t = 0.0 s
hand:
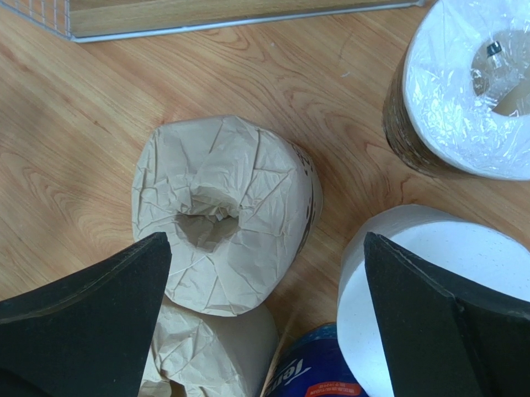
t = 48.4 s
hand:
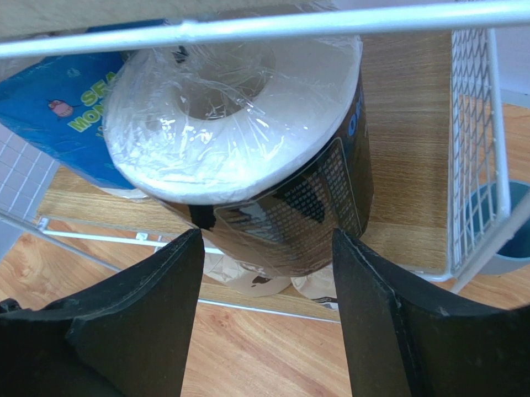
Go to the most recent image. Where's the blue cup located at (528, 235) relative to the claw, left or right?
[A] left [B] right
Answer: B
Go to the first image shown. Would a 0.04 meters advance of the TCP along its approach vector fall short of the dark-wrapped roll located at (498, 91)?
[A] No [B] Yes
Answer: B
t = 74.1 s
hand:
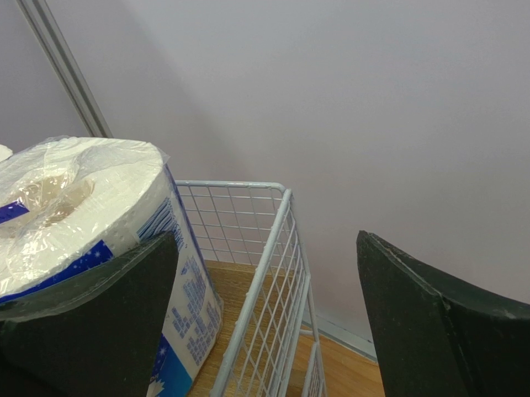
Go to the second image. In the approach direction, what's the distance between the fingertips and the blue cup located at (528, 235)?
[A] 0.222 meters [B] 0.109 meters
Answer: B
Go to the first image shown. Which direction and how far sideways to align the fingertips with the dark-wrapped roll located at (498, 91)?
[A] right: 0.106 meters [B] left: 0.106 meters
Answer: A
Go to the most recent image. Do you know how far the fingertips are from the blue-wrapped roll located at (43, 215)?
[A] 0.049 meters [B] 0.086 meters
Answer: B
